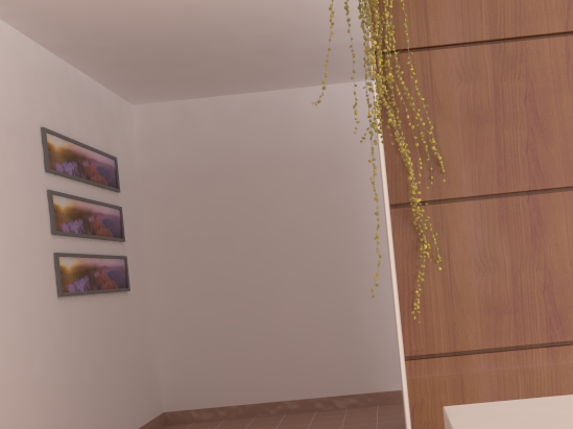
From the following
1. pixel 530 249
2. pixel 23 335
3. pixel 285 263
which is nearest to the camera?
pixel 530 249

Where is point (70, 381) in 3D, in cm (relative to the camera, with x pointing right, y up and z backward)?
(-122, -94, -527)

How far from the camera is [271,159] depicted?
7.23m

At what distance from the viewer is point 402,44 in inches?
95.9

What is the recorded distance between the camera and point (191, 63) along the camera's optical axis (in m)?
6.18

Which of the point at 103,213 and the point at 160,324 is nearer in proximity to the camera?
the point at 103,213

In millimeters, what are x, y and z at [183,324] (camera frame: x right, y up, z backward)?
(-801, -854, -7230)

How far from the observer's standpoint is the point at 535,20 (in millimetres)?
2401

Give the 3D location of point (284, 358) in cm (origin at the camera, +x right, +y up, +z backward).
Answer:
(-2, -112, -713)

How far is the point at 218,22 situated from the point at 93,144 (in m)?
1.43

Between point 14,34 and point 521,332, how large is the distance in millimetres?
3625

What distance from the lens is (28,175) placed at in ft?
16.5

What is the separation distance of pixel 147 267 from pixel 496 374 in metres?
5.14

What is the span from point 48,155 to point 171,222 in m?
2.05

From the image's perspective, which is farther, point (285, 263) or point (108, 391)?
point (285, 263)

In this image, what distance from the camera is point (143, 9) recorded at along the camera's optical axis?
495 centimetres

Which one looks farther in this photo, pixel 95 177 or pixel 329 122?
pixel 329 122

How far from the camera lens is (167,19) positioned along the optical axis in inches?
203

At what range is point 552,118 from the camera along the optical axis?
7.81ft

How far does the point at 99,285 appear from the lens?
19.6 ft

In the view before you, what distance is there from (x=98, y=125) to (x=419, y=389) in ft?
14.6

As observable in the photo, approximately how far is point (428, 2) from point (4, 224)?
2876 mm

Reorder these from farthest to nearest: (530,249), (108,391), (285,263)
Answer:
(285,263)
(108,391)
(530,249)
